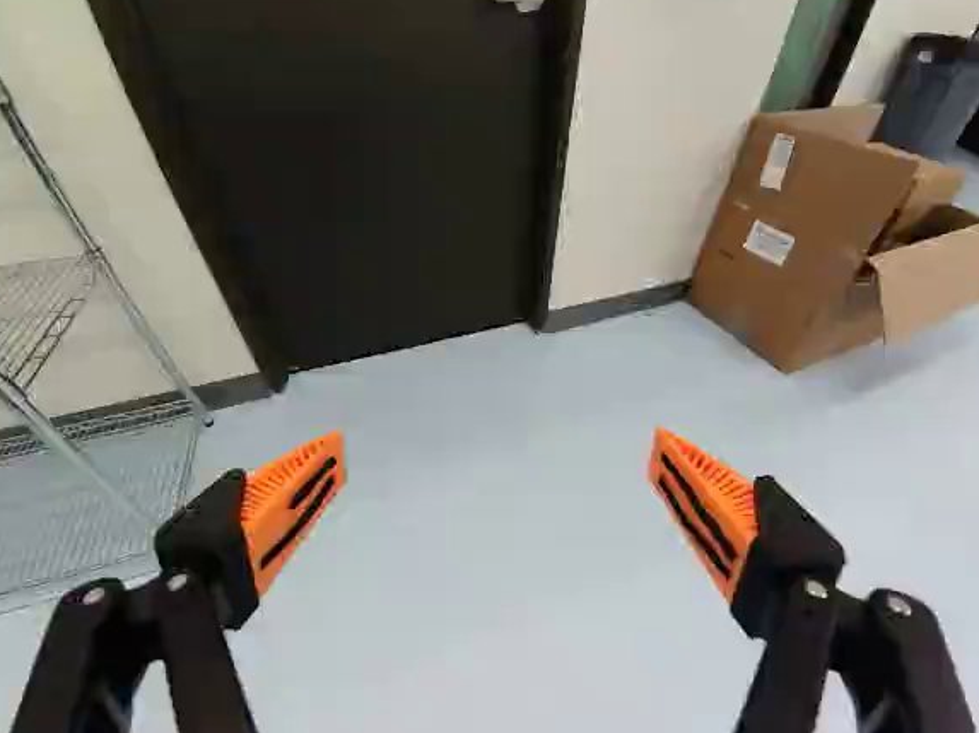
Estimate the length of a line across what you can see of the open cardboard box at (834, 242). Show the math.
Physical span ≈ 80.8 cm
Opposite edges: (796, 113), (865, 344)
Span in pixels = √((865 - 796)² + (344 - 113)²) = 241 px
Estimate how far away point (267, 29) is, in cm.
87.4
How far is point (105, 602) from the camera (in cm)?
9.9
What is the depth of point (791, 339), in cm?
127.7
